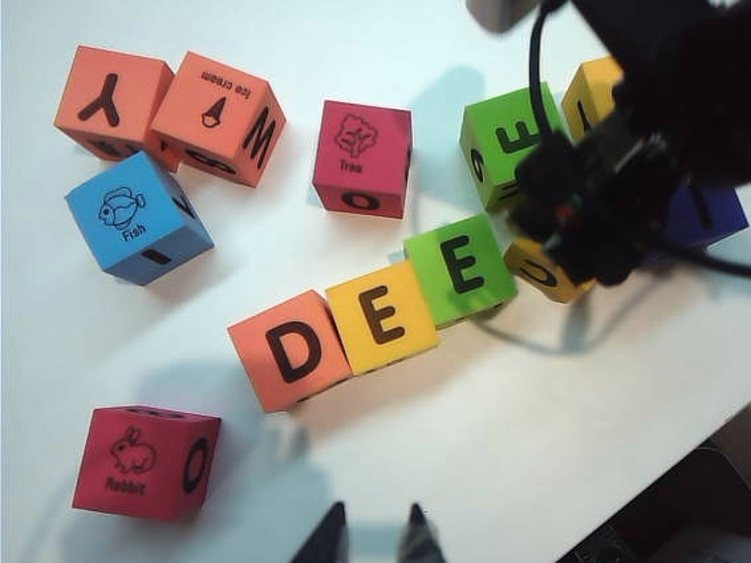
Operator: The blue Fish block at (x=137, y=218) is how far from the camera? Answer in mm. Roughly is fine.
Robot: 331 millimeters
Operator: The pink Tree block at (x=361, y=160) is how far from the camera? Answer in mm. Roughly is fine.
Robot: 341 millimeters
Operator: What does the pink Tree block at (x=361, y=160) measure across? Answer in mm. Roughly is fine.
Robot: 52 millimeters
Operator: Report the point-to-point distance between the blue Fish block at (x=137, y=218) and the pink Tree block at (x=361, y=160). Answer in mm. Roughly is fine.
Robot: 126 millimeters
